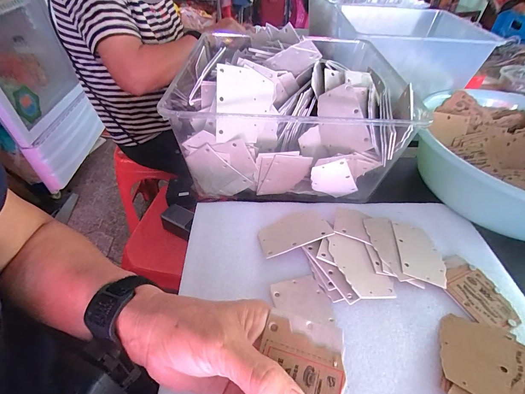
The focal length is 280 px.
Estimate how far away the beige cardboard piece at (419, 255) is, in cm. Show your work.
Endpoints: (392, 221), (445, 288)
Physical size ≈ 10.1 cm
Size in the image = √((445 − 392)² + (288 − 221)²) = 85 px
Distance = focal length × physical size / size in the image = 280 × 10.1 / 85 = 33.3 cm
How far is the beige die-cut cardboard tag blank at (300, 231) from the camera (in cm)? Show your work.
Endpoints: (260, 248), (328, 222)
Physical size ≈ 8.9 cm
Size in the image = √((328 − 260)² + (248 − 222)²) = 73 px
Distance = focal length × physical size / size in the image = 280 × 8.9 / 73 = 34.1 cm
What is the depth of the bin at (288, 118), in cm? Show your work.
Endpoints: (157, 108), (430, 115)
Physical size ≈ 39.8 cm
Size in the image = √((430 − 157)² + (115 − 108)²) = 273 px
Distance = focal length × physical size / size in the image = 280 × 39.8 / 273 = 40.8 cm
